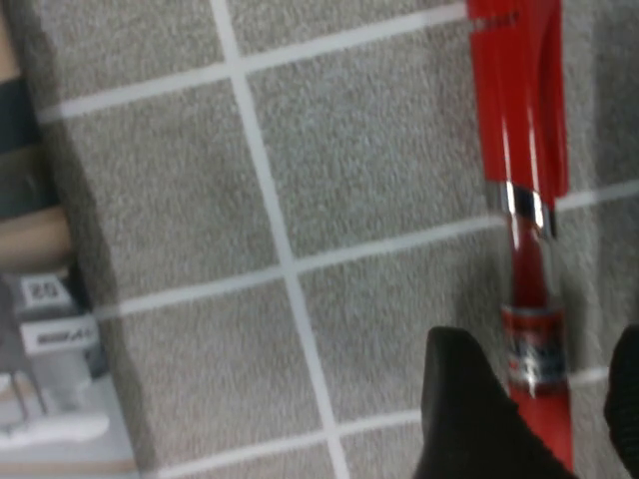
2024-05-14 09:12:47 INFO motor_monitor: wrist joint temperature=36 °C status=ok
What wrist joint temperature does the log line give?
The log line gives a wrist joint temperature of 36 °C.
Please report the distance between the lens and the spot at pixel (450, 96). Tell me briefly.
Depth: 4.6 inches.
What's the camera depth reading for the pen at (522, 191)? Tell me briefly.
It's roughly 4.4 inches from the lens.
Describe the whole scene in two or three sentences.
A long, thin red object that looks like a pen lies on a grey surface marked with a grid of white lines. Part of another item with brown, black and grey areas shows at the left edge. Two black gripper fingers reach in at the lower right.
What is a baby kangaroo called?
A joey
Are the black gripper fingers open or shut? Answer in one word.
Open
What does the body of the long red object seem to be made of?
It seems to be made of plastic.
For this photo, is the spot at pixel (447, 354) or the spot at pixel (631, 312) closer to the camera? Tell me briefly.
That's the spot at pixel (447, 354).
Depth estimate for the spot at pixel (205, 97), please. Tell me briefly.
The spot at pixel (205, 97) sits about 4.6 inches away.
